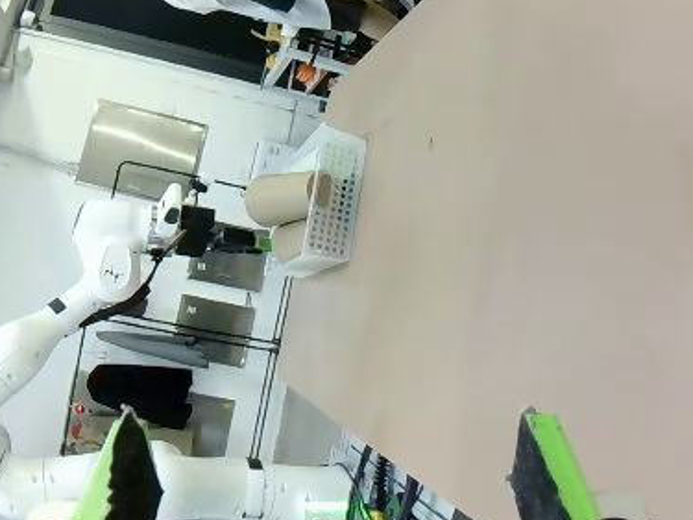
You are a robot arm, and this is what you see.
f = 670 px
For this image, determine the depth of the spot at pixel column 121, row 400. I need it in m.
4.04 m
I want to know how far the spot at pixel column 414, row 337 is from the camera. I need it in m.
0.71 m
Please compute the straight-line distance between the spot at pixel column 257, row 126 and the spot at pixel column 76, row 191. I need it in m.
1.30 m
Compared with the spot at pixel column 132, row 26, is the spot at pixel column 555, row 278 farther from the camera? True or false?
false
